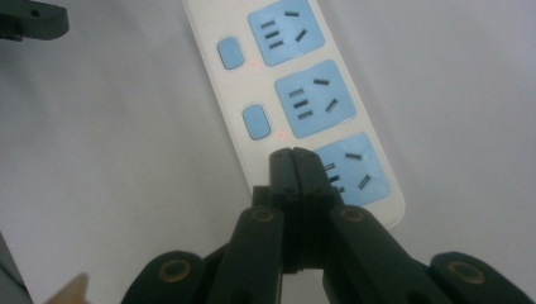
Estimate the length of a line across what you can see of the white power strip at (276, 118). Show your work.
Physical size ≈ 6.9 cm
Opposite edges: (231, 138), (353, 84)
Apparent size = √((353 − 231)² + (138 − 84)²) = 133 px
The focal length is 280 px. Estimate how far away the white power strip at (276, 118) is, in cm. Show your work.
Depth = focal length × physical size / apparent size = 280 × 6.9 / 133 = 14.5 cm
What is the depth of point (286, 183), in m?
0.09
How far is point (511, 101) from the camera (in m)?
0.16
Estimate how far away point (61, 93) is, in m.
0.19
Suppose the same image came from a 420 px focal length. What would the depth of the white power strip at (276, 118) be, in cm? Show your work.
Depth = focal length × physical size / apparent size = 420 × 6.9 / 133 = 21.8 cm
